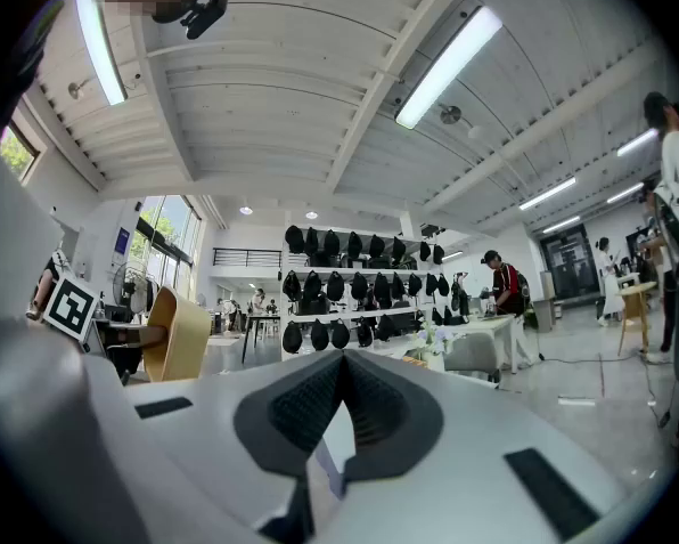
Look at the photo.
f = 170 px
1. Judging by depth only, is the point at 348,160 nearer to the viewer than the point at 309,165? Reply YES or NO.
YES
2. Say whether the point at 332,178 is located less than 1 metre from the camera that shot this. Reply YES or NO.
NO
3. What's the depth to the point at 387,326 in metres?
1.52
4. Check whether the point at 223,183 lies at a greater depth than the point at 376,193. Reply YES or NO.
NO
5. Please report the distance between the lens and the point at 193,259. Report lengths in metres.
5.10
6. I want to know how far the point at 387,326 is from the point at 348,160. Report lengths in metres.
1.83
